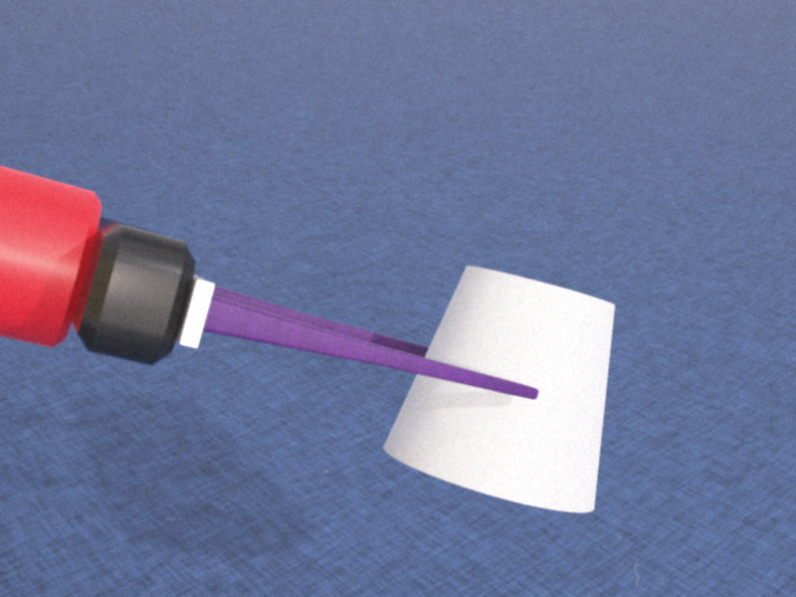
Q: Can you tell if the cup located at (507, 427) is more than 8 inches away from the camera? Yes or no?
A: Yes
Q: More than 20 inches between the camera and the spot at pixel (734, 99)? Yes or no?
A: Yes
Q: What depth does the camera see the spot at pixel (473, 503) at (inches)? Roughly is fine.
A: Roughly 24 inches
Q: Distance from camera: which is greater, the spot at pixel (137, 183) or the spot at pixel (580, 359)?
A: The spot at pixel (137, 183)
Q: Order the spot at pixel (30, 72) and the spot at pixel (435, 366) by distance to the camera: which is closest?
A: The spot at pixel (435, 366)
